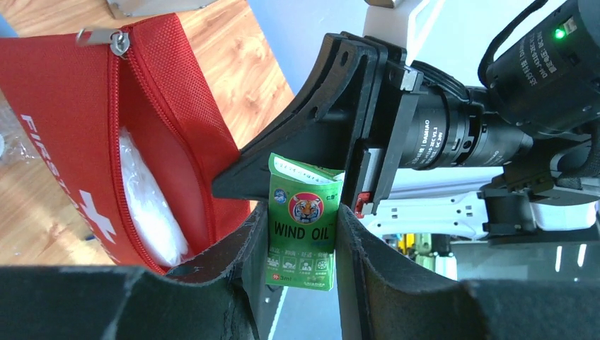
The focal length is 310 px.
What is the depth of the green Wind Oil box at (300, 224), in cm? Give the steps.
Actual size: about 5.5 cm
Edge pixels: (294, 287), (306, 164)
Apparent size = sqrt((306 - 294)^2 + (287 - 164)^2) = 124 px
Depth = focal length * actual size / apparent size = 310 * 5.5 / 124 = 13.8 cm
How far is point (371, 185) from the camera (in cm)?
17.9
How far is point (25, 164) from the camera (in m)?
0.248
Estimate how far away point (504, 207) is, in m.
0.427
